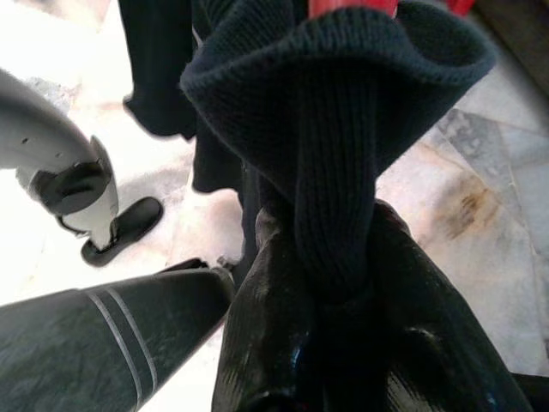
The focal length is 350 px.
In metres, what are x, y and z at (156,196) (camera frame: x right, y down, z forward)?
(-0.246, -0.013, 0.714)

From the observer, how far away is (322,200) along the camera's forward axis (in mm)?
57

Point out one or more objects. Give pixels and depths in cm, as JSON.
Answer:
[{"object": "ribbed collar", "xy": [334, 112], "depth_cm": 5.4}]

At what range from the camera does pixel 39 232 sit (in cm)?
69.2

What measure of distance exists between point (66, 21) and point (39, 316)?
0.883 metres

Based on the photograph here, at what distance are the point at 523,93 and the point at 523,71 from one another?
5.7cm

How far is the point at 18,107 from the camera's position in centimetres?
27.8

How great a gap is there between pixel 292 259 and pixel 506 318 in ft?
2.732

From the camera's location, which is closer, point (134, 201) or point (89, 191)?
point (89, 191)

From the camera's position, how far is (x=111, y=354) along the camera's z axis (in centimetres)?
17.5

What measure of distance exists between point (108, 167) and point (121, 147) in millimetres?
351

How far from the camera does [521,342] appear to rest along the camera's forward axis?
697 millimetres

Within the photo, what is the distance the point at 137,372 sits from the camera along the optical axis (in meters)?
0.184

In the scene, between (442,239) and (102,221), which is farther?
(442,239)

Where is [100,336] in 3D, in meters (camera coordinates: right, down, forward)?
(-0.089, 0.069, 0.176)

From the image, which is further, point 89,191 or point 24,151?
point 89,191

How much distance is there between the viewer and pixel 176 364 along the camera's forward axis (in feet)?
0.713

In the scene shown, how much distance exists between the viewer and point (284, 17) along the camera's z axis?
0.061 metres
